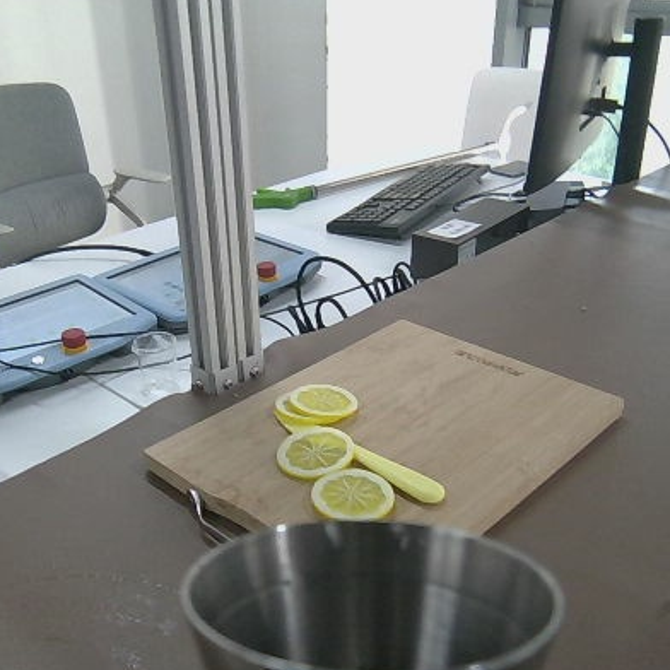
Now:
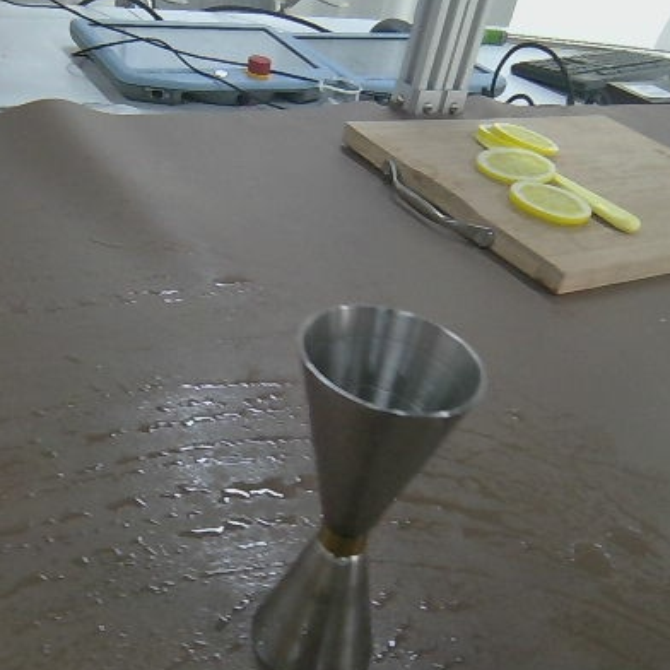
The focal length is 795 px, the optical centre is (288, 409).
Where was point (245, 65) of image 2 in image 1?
[60, 342]
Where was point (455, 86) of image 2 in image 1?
[248, 352]
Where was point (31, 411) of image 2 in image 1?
out of view
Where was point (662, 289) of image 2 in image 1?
hidden
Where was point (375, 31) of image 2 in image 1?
hidden
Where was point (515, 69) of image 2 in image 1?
[329, 227]
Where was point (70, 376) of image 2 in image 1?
out of view
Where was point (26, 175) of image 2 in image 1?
out of view
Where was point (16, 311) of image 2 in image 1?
out of view
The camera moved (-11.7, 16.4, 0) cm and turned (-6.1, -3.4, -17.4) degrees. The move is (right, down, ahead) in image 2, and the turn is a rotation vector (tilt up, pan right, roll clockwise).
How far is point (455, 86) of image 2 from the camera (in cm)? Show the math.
In image 1: (248, 352)
Lens distortion: small
Without the rotation = (248, 352) rotated by (6.1, 3.4, 17.4) degrees = (326, 265)
Disparity in y = 265 - 86 = 179 px
Pixels from centre = 265 - 409 = -144 px
Depth = (focal length * move down - pixels from centre * move ahead) / disparity = (795 * 16.4 - (-144) * 0) / 179 = (13038 - 0) / 179 = 13038 / 179 = 72.8 cm
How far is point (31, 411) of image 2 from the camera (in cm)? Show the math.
In image 1: out of view, so can't triangulate
Depth: about 32.8 cm
